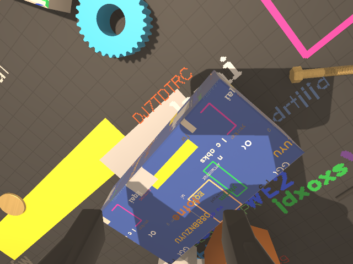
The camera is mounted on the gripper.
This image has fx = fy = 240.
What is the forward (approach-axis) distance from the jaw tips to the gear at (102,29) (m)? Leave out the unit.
0.049
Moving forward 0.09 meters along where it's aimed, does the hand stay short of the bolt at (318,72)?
No.
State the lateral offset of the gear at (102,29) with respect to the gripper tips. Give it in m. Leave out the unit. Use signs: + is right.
-0.033
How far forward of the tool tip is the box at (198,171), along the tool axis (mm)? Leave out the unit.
35
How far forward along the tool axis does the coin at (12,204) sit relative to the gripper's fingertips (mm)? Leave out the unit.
78
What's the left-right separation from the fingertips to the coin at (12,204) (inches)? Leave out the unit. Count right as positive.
-4.9
